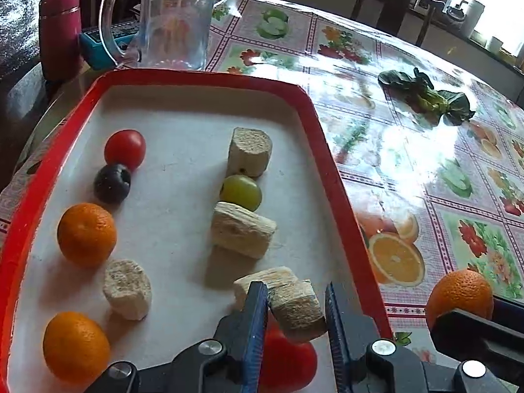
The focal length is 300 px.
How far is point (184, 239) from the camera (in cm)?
17.9
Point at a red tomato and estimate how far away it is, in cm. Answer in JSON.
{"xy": [124, 148], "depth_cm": 18.2}
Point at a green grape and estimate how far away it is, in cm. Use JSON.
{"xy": [241, 190], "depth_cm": 18.9}
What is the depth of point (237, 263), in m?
0.178
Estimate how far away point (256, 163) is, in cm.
21.3
